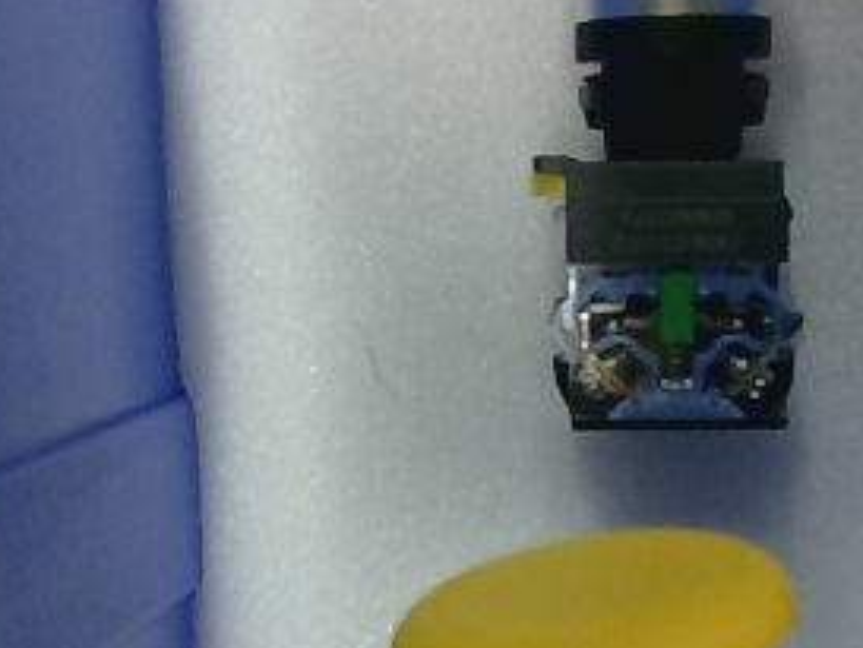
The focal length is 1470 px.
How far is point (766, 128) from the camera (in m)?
0.240
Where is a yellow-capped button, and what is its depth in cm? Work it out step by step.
Position in the image: (636, 621)
Opposite edges: (403, 627), (791, 627)
Size in pixels = 791 - 403 = 388 px
Actual size ≈ 3.9 cm
Depth = focal length * actual size / size in pixels = 1470 * 3.9 / 388 = 14.8 cm
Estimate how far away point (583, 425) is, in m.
0.217
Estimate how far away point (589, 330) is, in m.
0.216
